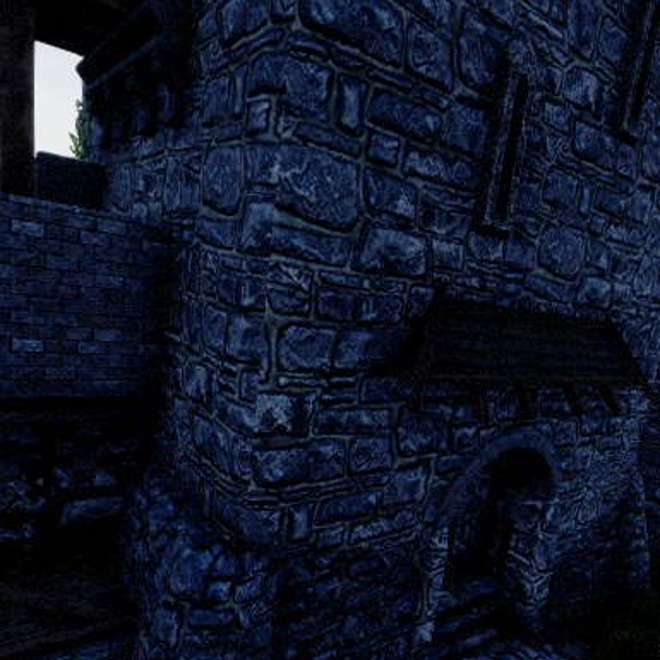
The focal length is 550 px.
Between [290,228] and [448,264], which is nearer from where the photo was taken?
[290,228]

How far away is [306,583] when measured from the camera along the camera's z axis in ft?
22.9

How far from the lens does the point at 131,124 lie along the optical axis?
1060cm

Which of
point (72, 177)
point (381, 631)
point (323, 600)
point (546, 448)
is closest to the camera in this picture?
point (323, 600)

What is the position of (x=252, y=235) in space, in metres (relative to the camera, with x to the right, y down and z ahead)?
(-0.80, -0.99, 6.46)

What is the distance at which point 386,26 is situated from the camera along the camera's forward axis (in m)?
6.53

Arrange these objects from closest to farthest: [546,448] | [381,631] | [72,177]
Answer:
[381,631] → [546,448] → [72,177]

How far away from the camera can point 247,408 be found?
21.5 ft

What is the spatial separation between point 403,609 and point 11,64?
9310 millimetres

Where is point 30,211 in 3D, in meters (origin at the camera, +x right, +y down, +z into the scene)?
(-3.69, -1.40, 7.84)

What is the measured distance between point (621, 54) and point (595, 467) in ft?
24.7

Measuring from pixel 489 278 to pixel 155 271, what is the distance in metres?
4.90

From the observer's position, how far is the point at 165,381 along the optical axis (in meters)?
8.85

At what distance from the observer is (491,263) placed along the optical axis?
8.00 m

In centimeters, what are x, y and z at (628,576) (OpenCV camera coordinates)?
(709, 586, 1154)

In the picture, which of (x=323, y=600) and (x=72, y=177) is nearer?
(x=323, y=600)

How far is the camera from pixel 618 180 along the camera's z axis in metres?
9.34

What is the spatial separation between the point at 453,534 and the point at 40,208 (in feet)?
35.3

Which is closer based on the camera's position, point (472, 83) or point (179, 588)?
point (179, 588)

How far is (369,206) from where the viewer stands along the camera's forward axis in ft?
22.2

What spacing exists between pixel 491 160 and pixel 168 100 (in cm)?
453

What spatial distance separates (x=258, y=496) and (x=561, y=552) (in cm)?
751

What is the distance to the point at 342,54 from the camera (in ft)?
20.7
